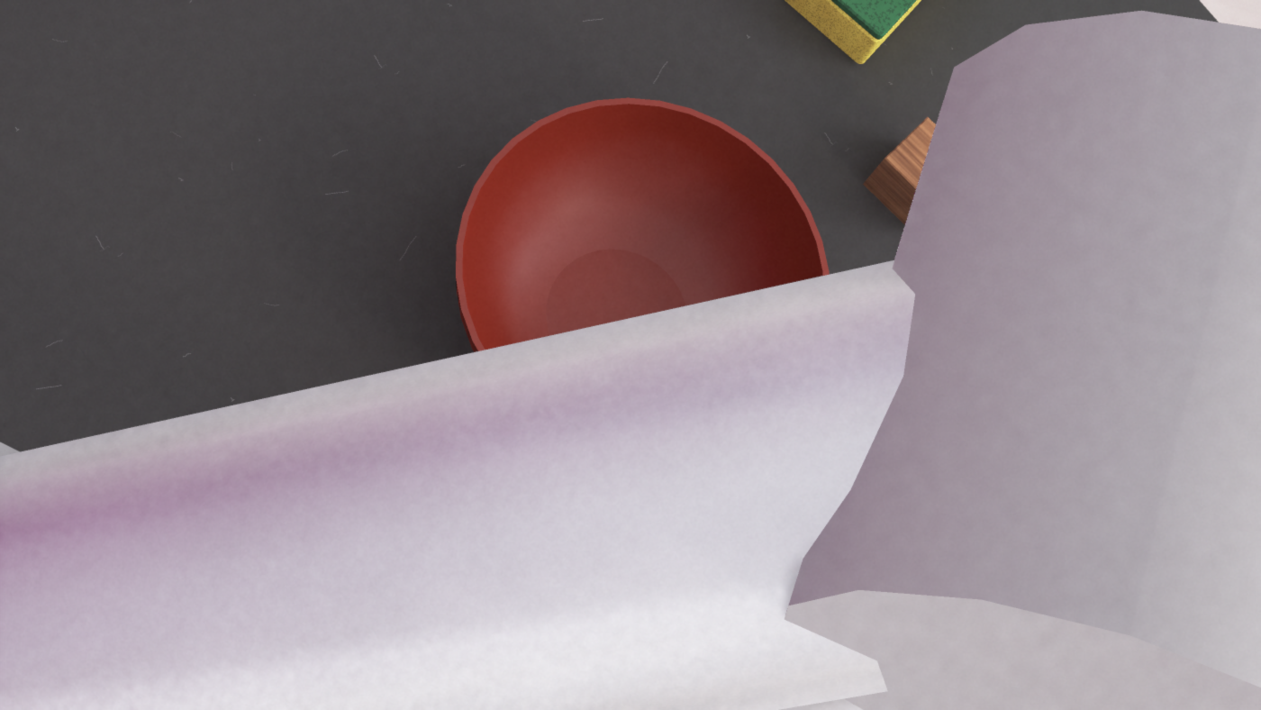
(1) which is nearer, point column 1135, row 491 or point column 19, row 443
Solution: point column 1135, row 491
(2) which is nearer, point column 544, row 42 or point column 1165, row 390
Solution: point column 1165, row 390
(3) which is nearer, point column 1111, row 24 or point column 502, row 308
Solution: point column 1111, row 24
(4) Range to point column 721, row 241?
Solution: 1030 millimeters
